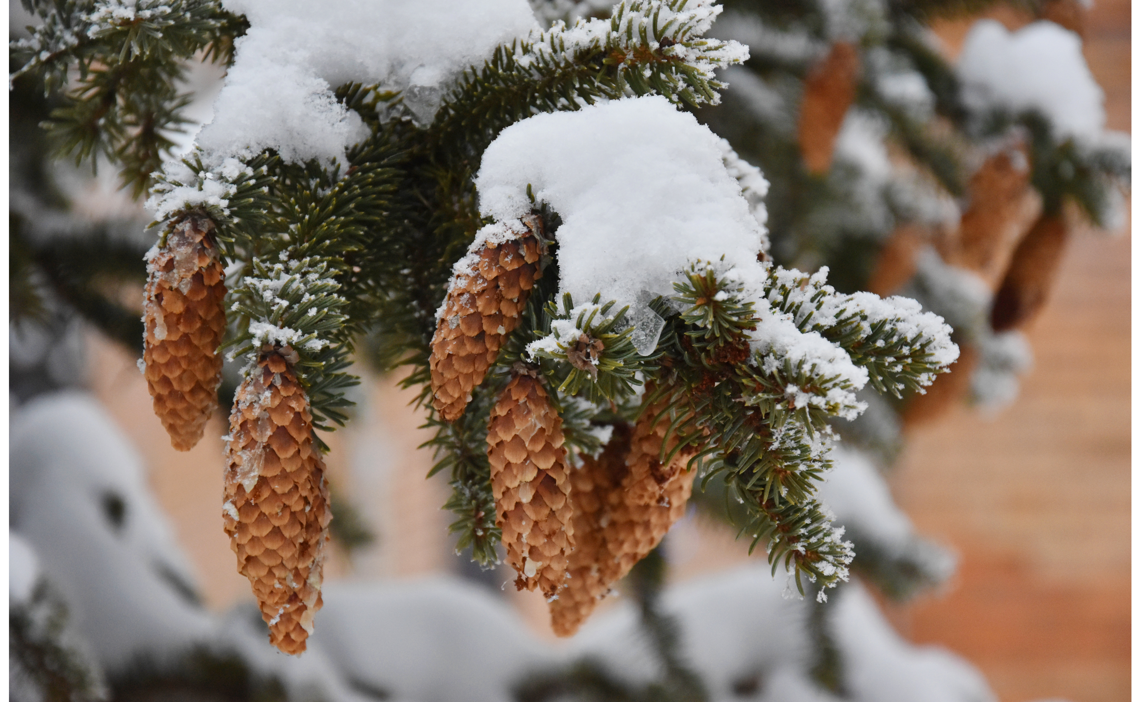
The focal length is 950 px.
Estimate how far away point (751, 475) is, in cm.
32.6
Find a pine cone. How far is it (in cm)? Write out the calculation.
Pixel: (278, 498)
Edges: (267, 347), (290, 652)
Apparent size = √((290 - 267)² + (652 - 347)²) = 306 px
Actual size ≈ 10.1 cm
Depth = focal length × actual size / apparent size = 950 × 10.1 / 306 = 31.4 cm
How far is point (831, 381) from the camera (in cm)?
28.9
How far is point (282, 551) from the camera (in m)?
0.311
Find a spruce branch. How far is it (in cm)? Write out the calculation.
Pixel: (868, 330)
Edges: (768, 280), (944, 367)
Apparent size = √((944 - 768)² + (367 - 280)²) = 196 px
Actual size ≈ 6.6 cm
Depth = focal length × actual size / apparent size = 950 × 6.6 / 196 = 32.0 cm
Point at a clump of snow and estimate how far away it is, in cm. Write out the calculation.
Pixel: (624, 195)
Edges: (484, 156), (763, 236)
Apparent size = √((763 - 484)² + (236 - 156)²) = 290 px
Actual size ≈ 10.2 cm
Depth = focal length × actual size / apparent size = 950 × 10.2 / 290 = 33.4 cm
